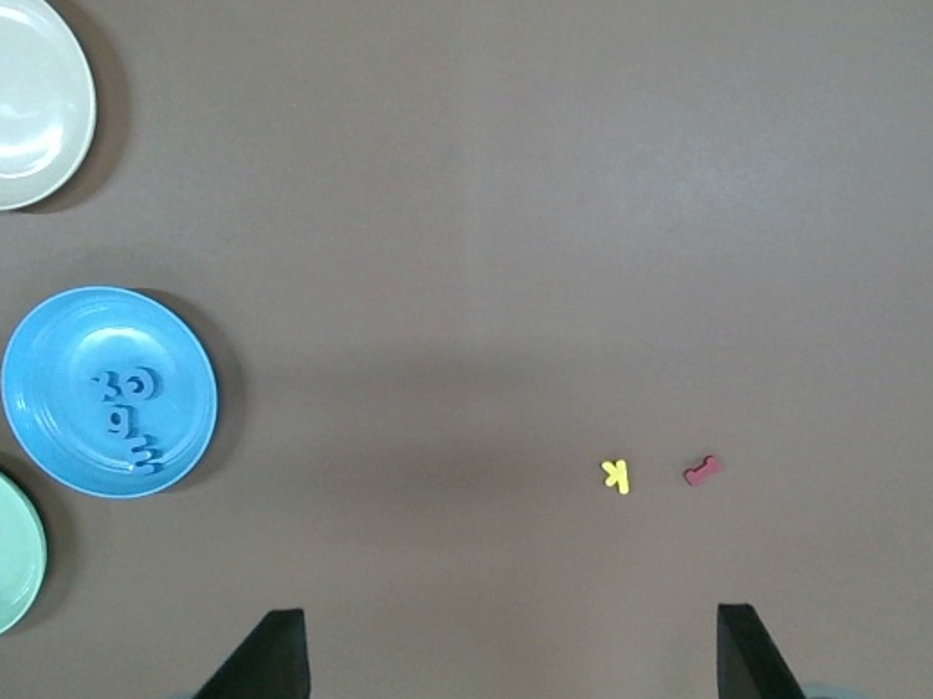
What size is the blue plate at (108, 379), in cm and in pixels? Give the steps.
Physical size ≈ 19.8 cm
Opposite edges: (30, 313), (188, 471)
Size in pixels = √((188 − 30)² + (471 − 313)²) = 223 px
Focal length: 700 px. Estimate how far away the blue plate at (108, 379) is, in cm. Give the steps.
Distance = focal length × physical size ÷ size in pixels = 700 × 19.8 ÷ 223 = 62.2 cm
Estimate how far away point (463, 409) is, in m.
0.66
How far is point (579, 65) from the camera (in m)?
0.61
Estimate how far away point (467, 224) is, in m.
0.63
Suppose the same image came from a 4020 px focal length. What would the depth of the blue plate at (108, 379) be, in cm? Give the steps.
Distance = focal length × physical size ÷ size in pixels = 4020 × 19.8 ÷ 223 = 356.9 cm
